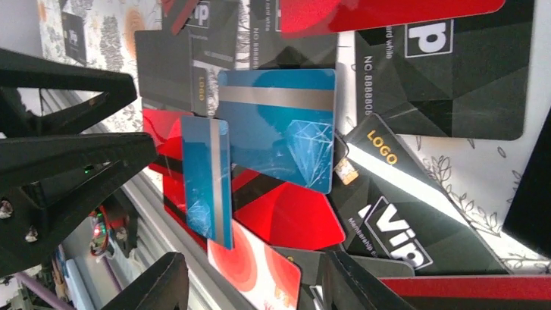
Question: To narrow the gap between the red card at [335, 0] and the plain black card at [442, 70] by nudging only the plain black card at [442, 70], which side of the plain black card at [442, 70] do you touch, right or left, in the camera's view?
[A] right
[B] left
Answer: [A]

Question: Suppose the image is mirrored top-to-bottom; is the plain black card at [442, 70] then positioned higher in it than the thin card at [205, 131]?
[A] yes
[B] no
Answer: [B]

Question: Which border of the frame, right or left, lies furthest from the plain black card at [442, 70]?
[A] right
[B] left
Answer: [B]

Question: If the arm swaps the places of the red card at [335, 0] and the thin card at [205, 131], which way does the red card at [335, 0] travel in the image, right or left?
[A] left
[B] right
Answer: [A]

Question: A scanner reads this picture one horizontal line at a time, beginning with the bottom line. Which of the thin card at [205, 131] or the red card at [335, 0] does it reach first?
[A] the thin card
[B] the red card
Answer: [A]

